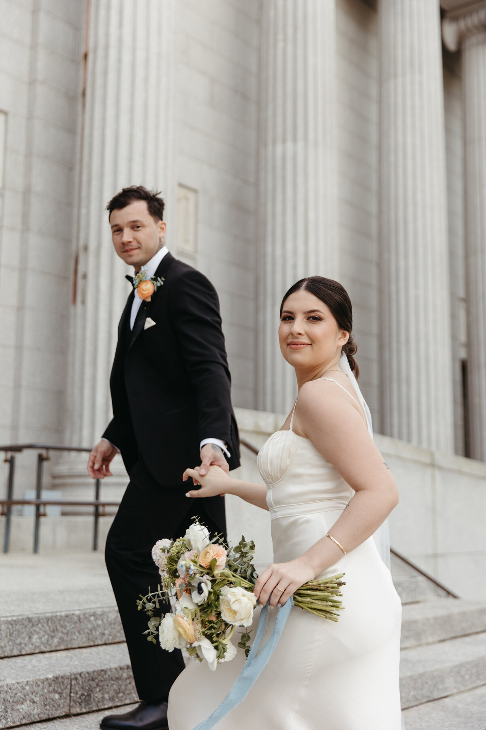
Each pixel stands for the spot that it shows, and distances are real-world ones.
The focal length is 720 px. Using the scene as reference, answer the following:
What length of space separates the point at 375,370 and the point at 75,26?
8.63 metres

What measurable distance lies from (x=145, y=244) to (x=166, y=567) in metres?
1.56

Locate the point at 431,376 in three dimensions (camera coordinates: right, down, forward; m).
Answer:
(3.24, 0.19, 12.31)

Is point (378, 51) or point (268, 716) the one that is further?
point (378, 51)

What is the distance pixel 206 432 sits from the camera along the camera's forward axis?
8.56 ft

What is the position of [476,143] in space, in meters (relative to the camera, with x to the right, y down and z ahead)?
(5.11, -4.85, 15.75)

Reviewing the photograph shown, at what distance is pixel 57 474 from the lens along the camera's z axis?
8.39 meters

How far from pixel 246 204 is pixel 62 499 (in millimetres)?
6938

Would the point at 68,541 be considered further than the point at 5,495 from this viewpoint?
No

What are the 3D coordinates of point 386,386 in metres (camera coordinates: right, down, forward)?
(2.54, 0.38, 12.69)

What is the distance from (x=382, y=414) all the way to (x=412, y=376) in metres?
1.16

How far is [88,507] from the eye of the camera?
8.25 metres

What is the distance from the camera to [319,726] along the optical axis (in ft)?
6.10

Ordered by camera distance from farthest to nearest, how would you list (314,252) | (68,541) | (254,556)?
1. (314,252)
2. (68,541)
3. (254,556)

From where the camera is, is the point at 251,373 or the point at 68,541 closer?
the point at 68,541

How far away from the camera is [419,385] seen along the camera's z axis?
12.3 meters

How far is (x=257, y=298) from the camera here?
37.0 ft

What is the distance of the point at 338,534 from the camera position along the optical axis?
6.14ft

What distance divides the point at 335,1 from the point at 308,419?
15059mm

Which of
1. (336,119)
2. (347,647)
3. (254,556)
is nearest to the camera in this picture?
(347,647)

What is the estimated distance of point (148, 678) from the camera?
2.71 m

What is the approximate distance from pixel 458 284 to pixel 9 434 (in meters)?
11.9

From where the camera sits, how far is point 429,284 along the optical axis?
12.7m
